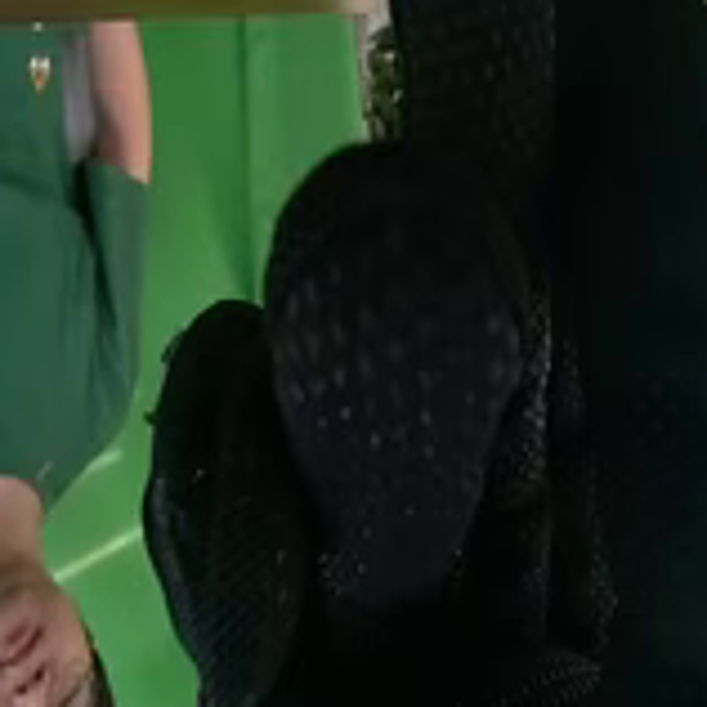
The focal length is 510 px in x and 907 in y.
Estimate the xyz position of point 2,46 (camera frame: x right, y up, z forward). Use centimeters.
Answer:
(-40.6, 20.1, 64.6)

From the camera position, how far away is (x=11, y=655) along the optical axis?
2.033 feet

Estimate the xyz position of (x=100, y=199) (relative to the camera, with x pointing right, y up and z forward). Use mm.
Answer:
(-339, 118, 732)

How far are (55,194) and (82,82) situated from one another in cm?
10.0

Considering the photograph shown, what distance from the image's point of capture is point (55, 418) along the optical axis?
709 mm

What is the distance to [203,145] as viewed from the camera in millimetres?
1017

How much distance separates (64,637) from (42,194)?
0.31 meters

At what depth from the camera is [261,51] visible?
1.06 metres

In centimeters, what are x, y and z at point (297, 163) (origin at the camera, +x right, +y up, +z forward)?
(-11.2, 22.2, 107.8)

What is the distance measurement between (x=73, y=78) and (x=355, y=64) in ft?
1.87

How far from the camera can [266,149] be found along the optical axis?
1064mm

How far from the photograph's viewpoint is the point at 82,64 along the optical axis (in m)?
0.74

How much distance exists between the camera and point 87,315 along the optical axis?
0.73 meters

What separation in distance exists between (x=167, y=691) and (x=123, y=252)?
1.887 feet

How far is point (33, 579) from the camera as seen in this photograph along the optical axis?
645 millimetres

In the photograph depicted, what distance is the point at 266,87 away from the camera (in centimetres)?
106.2
